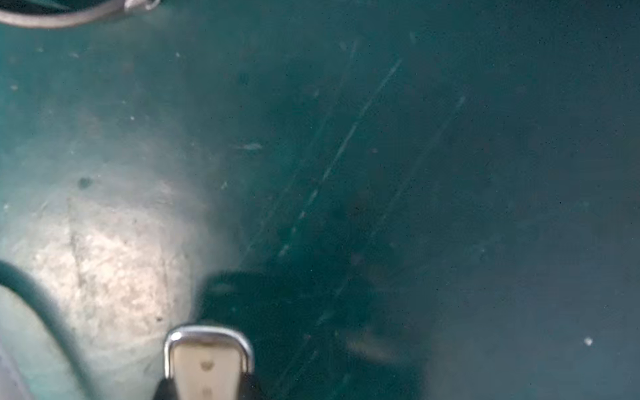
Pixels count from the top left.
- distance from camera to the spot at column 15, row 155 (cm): 10
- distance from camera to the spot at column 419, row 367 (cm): 12
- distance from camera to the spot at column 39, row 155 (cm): 10
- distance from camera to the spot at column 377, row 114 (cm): 10
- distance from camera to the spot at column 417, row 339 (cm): 11
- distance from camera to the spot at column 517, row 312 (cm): 11
